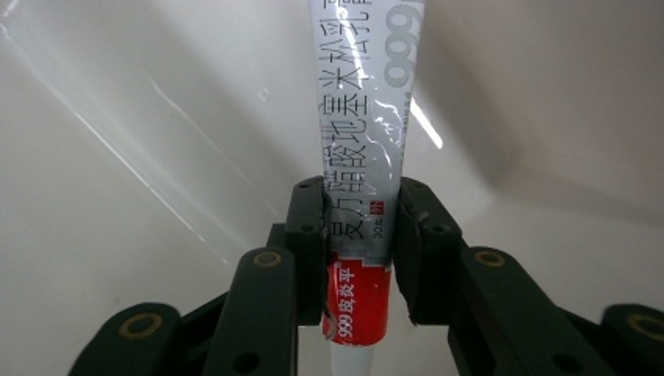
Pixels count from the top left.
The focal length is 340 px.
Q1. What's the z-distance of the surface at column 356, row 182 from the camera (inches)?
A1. 3.5 inches

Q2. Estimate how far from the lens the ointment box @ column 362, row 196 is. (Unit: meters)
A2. 0.089 meters

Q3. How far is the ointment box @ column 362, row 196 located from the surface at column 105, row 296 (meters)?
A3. 0.177 meters

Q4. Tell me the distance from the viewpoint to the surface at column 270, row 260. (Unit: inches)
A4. 2.8 inches

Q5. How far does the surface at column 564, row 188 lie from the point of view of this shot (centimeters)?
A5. 14.8 centimeters

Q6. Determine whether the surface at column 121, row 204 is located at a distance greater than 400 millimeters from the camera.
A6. no

